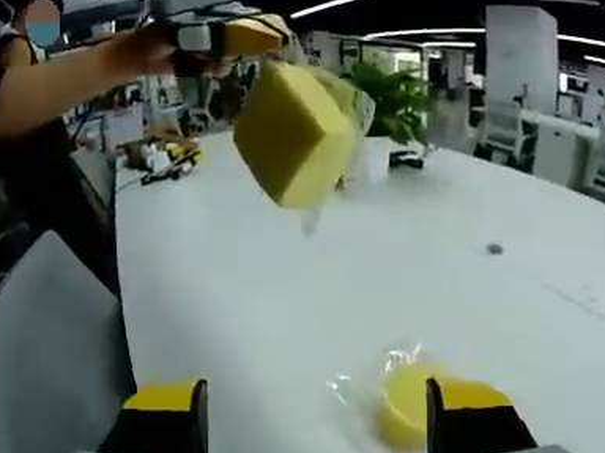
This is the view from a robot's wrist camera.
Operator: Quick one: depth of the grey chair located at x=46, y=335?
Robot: about 27.4 centimetres
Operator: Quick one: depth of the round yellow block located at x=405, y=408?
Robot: about 24.6 centimetres
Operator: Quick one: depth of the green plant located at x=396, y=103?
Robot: about 76.1 centimetres
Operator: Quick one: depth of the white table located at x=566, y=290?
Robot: about 40.2 centimetres
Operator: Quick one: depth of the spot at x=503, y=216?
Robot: about 65.1 centimetres
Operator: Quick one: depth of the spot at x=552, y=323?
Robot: about 34.9 centimetres
